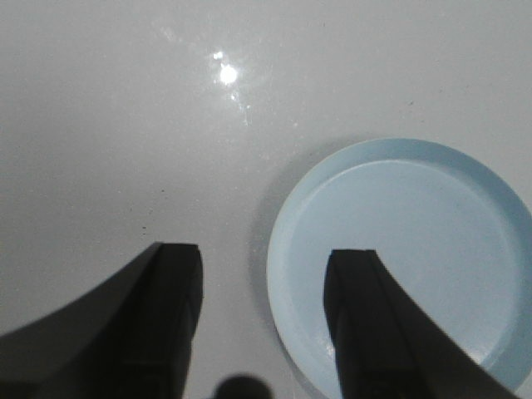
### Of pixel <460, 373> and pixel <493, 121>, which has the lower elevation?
pixel <493, 121>

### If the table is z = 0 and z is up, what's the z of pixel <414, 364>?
8.7 inches

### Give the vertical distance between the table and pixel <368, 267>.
7.5 inches

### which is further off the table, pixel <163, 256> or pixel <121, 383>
pixel <121, 383>

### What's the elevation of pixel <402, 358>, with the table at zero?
8.6 inches

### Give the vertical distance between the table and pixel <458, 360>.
8.7 inches

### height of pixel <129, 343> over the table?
8.4 inches

